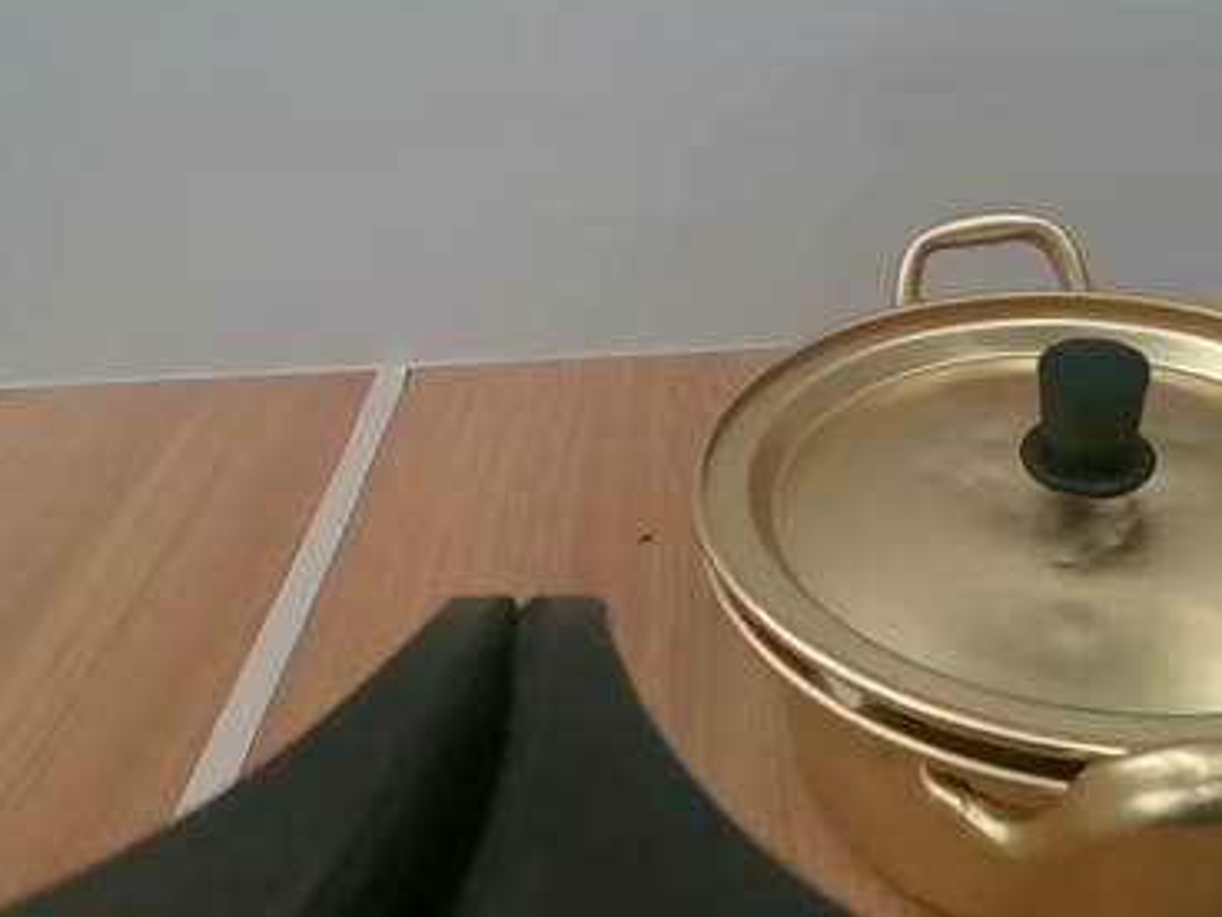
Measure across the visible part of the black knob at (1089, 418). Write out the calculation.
Real size ≈ 3.3 cm
Edges: (1089, 340), (1089, 496)
Size in the image = 496 − 340 = 156 px
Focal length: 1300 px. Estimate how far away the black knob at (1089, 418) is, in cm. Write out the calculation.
Depth = focal length × real size / size in the image = 1300 × 3.3 / 156 = 27.5 cm
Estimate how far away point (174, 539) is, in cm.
41.8
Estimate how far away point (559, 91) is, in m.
0.45
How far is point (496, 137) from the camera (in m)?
0.46
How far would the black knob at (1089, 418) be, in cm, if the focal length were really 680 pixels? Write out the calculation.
Depth = focal length × real size / size in the image = 680 × 3.3 / 156 = 14.4 cm
